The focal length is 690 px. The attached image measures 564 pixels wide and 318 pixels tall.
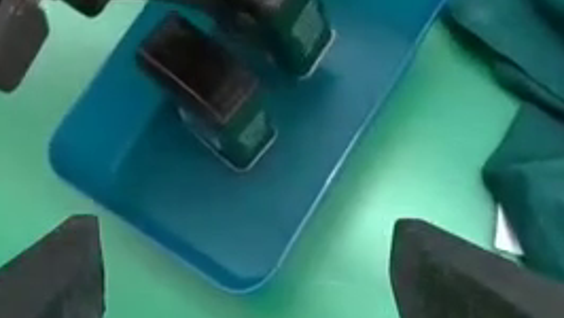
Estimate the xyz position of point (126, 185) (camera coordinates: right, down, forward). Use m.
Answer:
(-0.089, 0.015, 0.383)

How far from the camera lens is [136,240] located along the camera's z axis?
0.376m

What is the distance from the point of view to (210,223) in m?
0.374

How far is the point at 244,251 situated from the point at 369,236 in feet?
0.214

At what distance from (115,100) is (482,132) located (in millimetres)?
193

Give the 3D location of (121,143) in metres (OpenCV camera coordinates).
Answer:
(-0.091, -0.009, 0.379)

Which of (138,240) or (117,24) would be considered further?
(117,24)

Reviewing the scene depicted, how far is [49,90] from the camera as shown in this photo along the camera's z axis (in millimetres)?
405

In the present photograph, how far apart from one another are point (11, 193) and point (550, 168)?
0.288 meters

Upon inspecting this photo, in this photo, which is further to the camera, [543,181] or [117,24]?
[117,24]

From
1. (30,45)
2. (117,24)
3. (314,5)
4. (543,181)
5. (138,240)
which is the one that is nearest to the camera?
(30,45)

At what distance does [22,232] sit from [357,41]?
0.725 ft

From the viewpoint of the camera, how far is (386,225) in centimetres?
36.8

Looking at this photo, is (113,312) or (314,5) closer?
(314,5)

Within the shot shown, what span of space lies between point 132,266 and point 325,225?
0.350 ft

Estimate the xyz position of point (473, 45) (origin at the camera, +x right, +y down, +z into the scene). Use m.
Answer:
(0.102, -0.062, 0.389)

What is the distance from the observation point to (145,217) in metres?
0.377

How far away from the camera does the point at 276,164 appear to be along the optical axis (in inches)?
14.96

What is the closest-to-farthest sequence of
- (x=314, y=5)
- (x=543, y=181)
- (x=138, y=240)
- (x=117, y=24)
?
(x=314, y=5) < (x=543, y=181) < (x=138, y=240) < (x=117, y=24)

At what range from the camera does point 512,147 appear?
0.365 metres

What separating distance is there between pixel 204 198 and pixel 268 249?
0.147ft

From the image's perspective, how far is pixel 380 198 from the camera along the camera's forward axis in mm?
372

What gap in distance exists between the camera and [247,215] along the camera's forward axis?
374 millimetres
